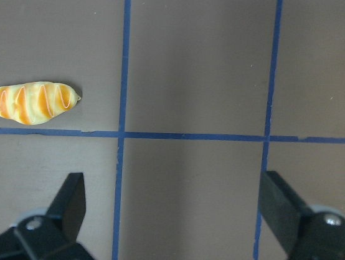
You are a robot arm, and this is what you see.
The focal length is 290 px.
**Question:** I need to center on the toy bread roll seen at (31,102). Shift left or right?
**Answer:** left

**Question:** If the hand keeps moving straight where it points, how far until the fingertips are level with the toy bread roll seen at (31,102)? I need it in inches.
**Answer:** 10.1 inches

